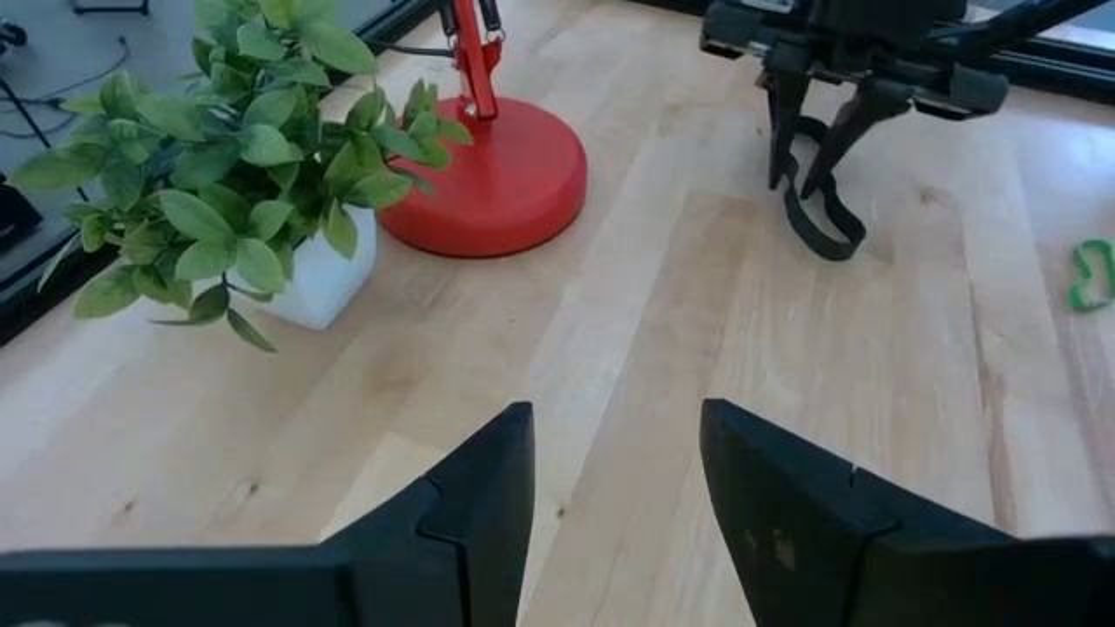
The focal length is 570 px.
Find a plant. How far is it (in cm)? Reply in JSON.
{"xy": [230, 175], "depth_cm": 21.6}
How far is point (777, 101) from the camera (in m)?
0.36
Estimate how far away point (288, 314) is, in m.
0.30
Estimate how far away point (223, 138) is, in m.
0.20
